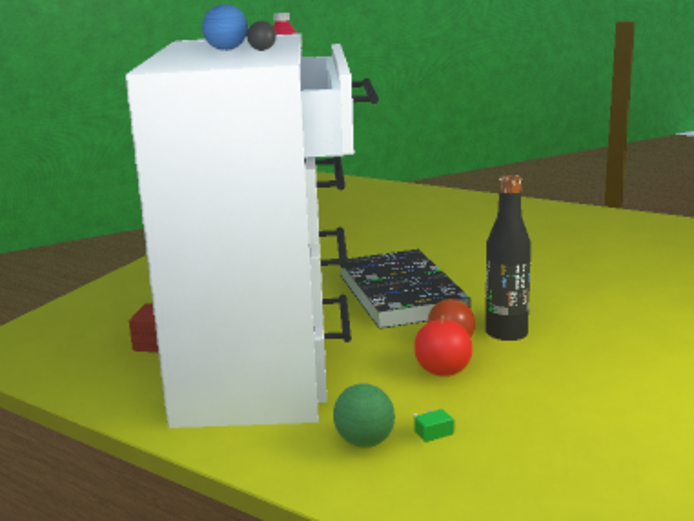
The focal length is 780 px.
The camera's distance to the book located at (399,286) comes out to 125.6 centimeters.
From the lens, the ball located at (224,28) is about 92.4 centimeters away.
The straight-line distance between pixel (494,297) and pixel (438,392) is 18.1 centimeters.
The distance from the camera to the charger located at (434,425) is 92.2 centimeters.
The segment joining the charger located at (434,425) and the book located at (399,286) has a length of 36.4 centimeters.
Along the viewing axis, pixel (518,234) lies beyond pixel (567,498) by 25.5 centimeters.
In camera coordinates, pixel (438,392) has a depth of 102.3 centimeters.
